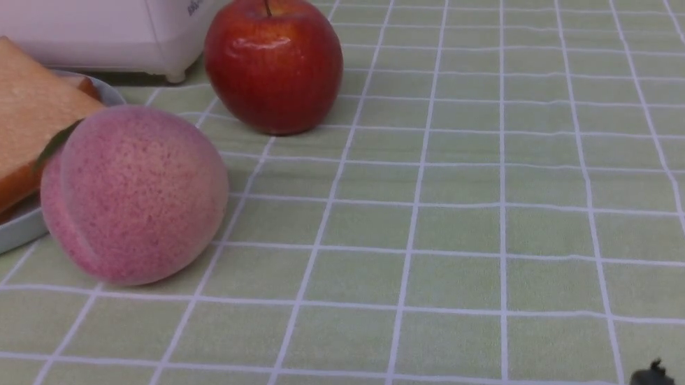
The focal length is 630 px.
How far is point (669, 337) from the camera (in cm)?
27.9
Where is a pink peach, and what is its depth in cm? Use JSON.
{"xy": [135, 187], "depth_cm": 26.2}
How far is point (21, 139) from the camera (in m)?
0.329
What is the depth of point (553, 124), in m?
0.411
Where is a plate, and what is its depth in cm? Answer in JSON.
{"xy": [5, 236], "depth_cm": 31.2}
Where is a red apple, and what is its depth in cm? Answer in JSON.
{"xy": [272, 58], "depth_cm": 35.2}
